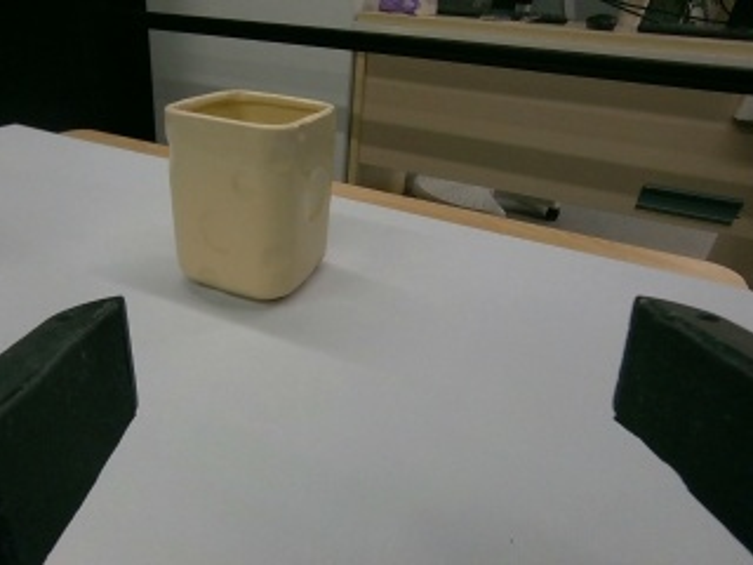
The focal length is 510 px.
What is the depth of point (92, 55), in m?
1.475
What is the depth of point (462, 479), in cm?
20.9
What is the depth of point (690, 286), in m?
0.366
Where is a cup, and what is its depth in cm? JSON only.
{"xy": [250, 137], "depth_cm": 26.1}
